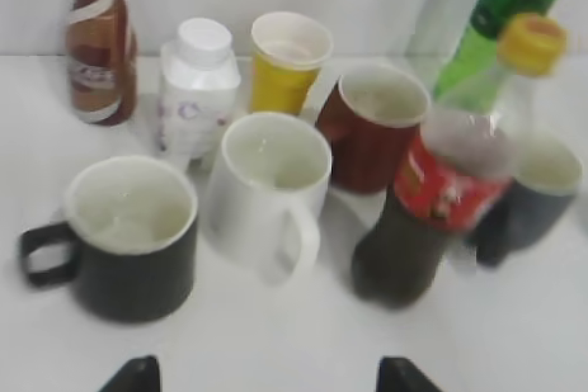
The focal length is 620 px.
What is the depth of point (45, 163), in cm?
51.4
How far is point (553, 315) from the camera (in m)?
0.506
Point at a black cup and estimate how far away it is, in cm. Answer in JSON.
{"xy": [127, 231], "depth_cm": 47.1}
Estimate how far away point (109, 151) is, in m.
0.537
